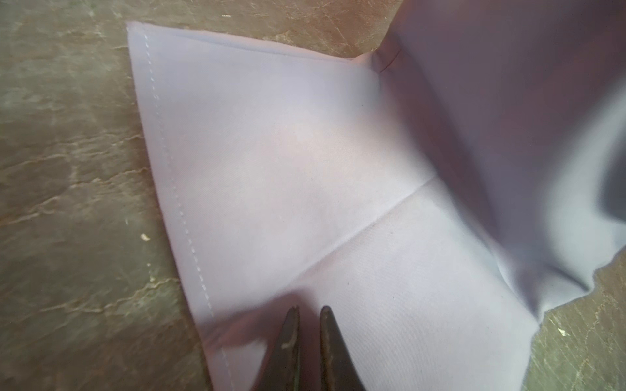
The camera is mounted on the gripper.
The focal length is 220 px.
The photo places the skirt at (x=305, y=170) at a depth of 0.116 m.
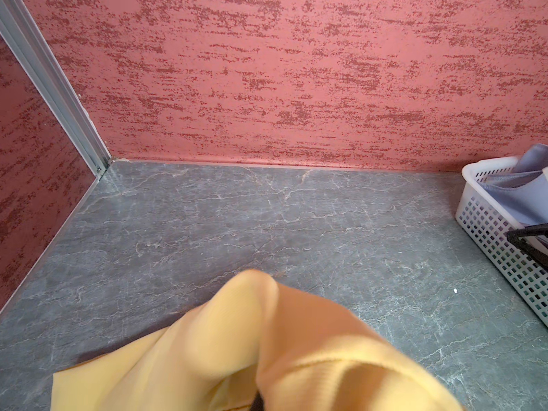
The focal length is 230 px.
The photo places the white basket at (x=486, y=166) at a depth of 0.405 m.
